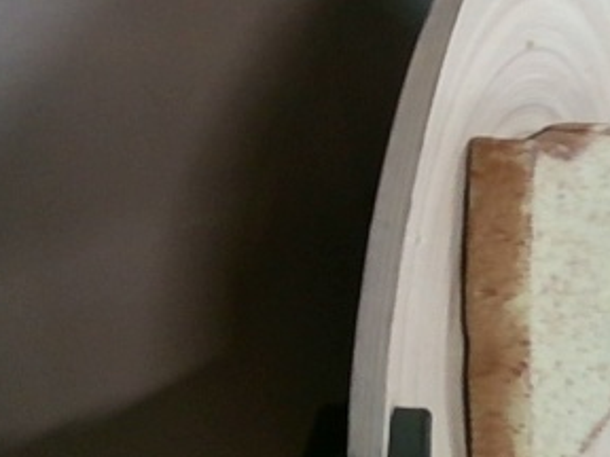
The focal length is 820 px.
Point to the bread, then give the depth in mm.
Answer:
(585, 276), 250 mm

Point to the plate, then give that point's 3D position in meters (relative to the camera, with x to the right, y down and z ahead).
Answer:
(564, 41), at (0.082, -0.060, 0.250)

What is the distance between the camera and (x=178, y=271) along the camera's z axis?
20.2 centimetres

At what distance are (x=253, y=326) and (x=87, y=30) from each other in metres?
0.084

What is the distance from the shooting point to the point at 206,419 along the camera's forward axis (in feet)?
0.684

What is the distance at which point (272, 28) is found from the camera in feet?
0.737

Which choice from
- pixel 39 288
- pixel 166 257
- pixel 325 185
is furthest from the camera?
pixel 325 185

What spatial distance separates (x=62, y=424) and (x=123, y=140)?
0.203 ft

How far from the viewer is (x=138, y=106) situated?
0.636 ft

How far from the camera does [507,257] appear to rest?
214 mm

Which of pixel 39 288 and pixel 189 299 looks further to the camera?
pixel 189 299

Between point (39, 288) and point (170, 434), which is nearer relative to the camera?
point (39, 288)

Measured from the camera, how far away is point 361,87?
25.2 centimetres

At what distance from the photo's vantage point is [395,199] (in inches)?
5.87

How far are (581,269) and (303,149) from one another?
0.093 m

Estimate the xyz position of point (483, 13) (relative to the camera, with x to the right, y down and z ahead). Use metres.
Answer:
(0.044, -0.053, 0.195)

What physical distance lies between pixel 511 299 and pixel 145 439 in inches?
3.82

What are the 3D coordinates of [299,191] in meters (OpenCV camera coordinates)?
(-0.001, -0.011, 0.232)

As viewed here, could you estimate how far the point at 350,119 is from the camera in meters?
0.249
